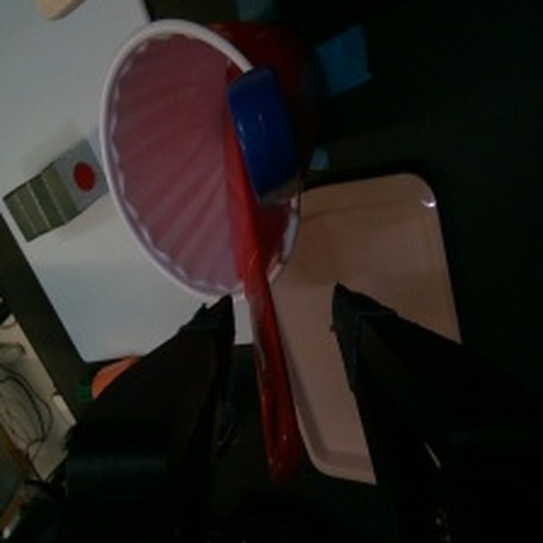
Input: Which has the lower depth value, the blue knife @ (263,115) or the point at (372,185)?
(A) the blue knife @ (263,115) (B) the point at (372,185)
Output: (A)
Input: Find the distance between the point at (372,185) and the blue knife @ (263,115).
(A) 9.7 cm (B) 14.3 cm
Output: (B)
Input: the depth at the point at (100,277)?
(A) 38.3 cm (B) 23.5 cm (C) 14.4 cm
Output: (A)
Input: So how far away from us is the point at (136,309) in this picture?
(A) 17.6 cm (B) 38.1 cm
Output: (B)
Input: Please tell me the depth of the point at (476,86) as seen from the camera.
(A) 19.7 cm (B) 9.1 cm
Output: (A)
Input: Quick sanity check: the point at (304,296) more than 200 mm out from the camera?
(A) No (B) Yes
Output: (B)
